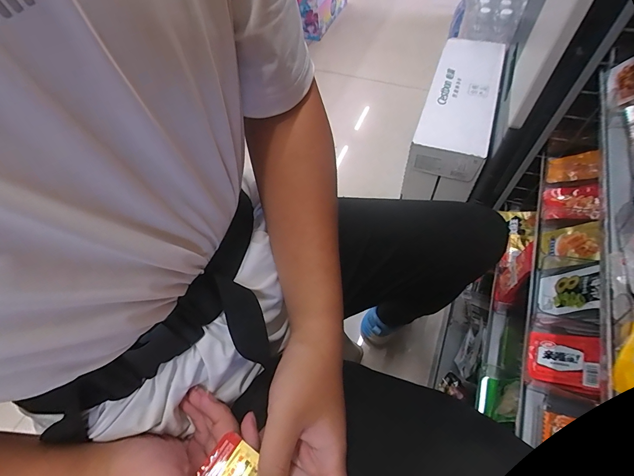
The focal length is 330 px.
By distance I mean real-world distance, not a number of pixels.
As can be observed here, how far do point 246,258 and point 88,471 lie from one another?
0.20m

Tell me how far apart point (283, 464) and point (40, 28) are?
274mm

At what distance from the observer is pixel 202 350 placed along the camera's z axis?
0.905 feet

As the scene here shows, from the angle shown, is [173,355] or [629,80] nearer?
[173,355]

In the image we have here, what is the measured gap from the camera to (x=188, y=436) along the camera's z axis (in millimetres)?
305

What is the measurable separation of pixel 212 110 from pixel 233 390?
0.791ft

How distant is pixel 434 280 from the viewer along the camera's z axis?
0.62 metres

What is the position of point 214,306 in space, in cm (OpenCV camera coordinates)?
(-8.6, 5.7, 27.6)

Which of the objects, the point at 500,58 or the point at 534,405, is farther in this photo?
the point at 500,58

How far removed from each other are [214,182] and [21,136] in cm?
12.3

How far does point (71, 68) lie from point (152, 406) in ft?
0.82

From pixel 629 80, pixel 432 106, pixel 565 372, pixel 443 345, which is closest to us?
pixel 565 372

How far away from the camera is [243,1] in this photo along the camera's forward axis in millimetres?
220

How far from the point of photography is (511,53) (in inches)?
36.77

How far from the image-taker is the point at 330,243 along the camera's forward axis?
301mm

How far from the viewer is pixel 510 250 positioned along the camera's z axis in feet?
2.33

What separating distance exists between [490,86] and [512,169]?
0.32 metres

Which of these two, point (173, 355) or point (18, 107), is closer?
point (18, 107)

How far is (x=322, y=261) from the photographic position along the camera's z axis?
0.29 metres

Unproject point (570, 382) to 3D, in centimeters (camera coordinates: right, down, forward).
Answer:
(32.5, 18.5, 42.1)

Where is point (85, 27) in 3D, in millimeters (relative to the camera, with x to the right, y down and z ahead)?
(-98, -89, 139)

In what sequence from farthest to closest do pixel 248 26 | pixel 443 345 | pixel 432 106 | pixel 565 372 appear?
pixel 432 106, pixel 443 345, pixel 565 372, pixel 248 26

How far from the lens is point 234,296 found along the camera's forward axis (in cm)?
28.1
